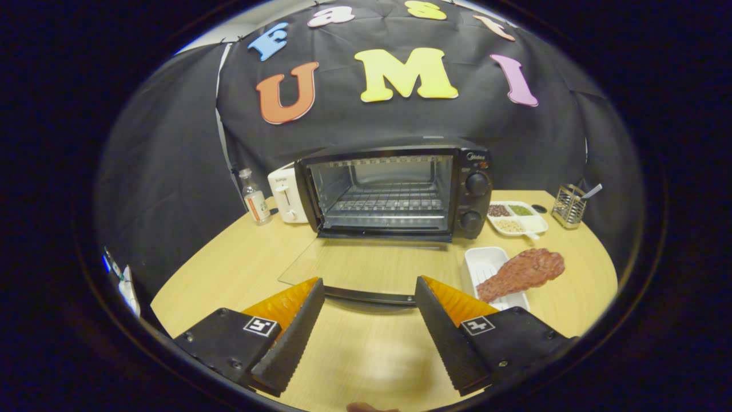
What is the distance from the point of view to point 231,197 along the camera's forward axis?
2.404ft

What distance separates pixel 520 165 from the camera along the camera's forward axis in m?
0.528

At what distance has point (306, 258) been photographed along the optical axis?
0.331 meters

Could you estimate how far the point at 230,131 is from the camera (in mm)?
633

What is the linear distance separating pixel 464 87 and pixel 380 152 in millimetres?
539

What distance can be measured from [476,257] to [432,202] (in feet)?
0.592

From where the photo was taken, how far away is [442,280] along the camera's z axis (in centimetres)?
24.9

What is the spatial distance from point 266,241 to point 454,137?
68.6 cm

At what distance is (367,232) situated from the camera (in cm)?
35.6

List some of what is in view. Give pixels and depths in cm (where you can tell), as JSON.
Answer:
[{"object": "toaster oven", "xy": [394, 191], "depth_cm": 47.2}, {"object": "utensil holder", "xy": [569, 207]}, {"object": "white toaster", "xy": [287, 197], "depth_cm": 42.7}, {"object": "food", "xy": [521, 272]}, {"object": "door handle", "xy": [368, 296]}, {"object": "white tray", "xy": [482, 265], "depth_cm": 24.3}]

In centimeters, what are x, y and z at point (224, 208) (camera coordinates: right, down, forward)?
(-72.2, 0.0, 68.9)

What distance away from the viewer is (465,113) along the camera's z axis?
0.496 meters

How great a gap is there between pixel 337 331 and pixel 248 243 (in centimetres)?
36.2

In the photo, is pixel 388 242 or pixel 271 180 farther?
pixel 271 180

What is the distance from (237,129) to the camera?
24.62 inches

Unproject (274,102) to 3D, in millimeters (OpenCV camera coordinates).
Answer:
(-408, -513, 561)

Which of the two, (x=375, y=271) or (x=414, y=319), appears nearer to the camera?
(x=414, y=319)

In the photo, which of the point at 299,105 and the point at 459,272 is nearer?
the point at 459,272
